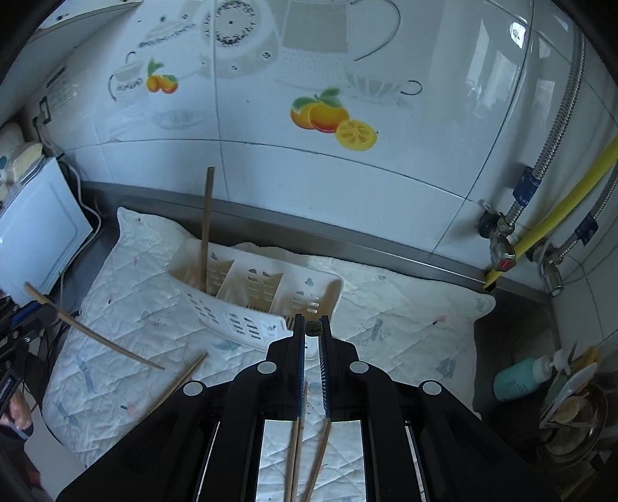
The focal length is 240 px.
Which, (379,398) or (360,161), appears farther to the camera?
(360,161)

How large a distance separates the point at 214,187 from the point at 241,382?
1.124 ft

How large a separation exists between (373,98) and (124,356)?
0.505 metres

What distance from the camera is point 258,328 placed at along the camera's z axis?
0.858 feet

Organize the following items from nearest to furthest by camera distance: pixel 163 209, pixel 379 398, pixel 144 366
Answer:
pixel 379 398
pixel 144 366
pixel 163 209

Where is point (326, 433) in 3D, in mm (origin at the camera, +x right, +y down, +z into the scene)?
(25, 233, 265)

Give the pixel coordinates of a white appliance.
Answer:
(35, 239)

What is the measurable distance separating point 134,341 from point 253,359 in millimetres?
213

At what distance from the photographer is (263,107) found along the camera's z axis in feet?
0.754

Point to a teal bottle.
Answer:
(518,379)

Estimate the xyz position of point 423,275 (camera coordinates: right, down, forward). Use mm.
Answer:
(179, 20, 339)

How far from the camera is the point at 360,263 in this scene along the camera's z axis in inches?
13.72

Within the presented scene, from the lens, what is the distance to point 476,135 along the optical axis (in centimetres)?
18.3

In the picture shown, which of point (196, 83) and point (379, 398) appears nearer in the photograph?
point (379, 398)

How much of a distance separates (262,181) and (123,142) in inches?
11.79

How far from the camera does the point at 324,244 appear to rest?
34.8cm

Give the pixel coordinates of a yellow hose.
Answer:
(560,216)

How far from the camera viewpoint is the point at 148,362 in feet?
0.957

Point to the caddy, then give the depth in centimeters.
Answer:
(247,309), 22.3 centimeters

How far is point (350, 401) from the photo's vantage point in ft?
0.224

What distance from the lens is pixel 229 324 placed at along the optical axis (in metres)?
0.283
